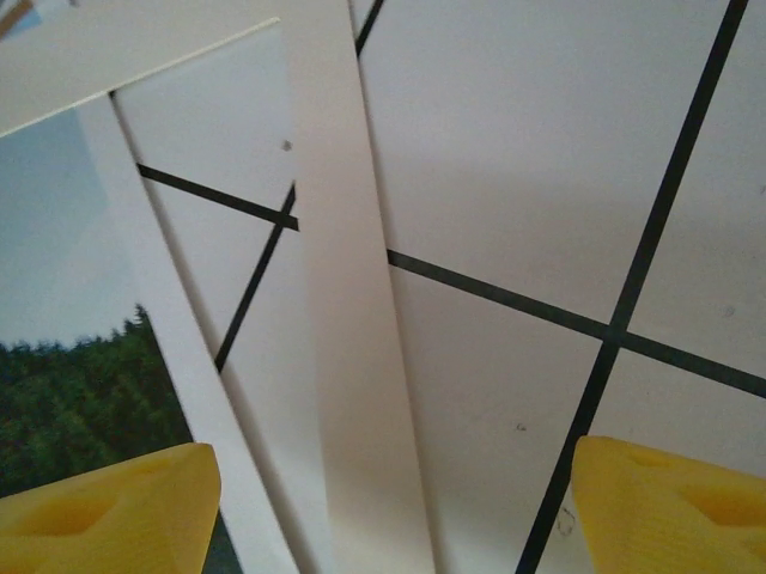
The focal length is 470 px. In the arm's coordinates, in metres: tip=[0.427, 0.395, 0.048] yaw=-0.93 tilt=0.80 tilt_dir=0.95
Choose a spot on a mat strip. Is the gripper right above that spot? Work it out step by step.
Mat strip: pixel (347, 311)
Going straight down, the gripper lands at: (426, 458)
Error right in the picture ≈ -0.019 m
Error up in the picture ≈ 0.039 m
Picture right, in the arm's axes = (cos(yaw), sin(yaw)) = (cos(-0.93), sin(-0.93)) = (0.598, -0.802)
Picture up, in the arm's axes = (-sin(yaw), cos(yaw)) = (0.802, 0.598)
Move = error right · picture right + error up · picture up = -0.019 · (0.598, -0.802) + 0.039 · (0.802, 0.598) = (0.020, 0.039) m
New position = tip + move = (0.427, 0.395) + (0.020, 0.039) = (0.447, 0.434) m
Length of the move = √(0.020² + 0.039²) = 0.044 m
Lined up (within 0.02 m)? 0.044 ≥ 0.02, so no
